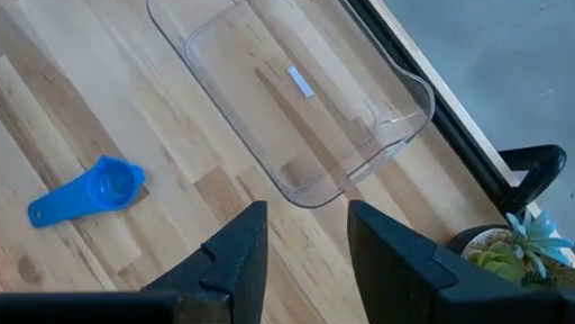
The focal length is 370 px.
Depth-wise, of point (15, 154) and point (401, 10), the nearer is point (15, 154).
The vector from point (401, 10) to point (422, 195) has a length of 1151 millimeters.
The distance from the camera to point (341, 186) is 431 millimeters.
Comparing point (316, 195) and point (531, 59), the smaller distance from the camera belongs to point (316, 195).
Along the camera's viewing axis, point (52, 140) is 403 millimeters out.
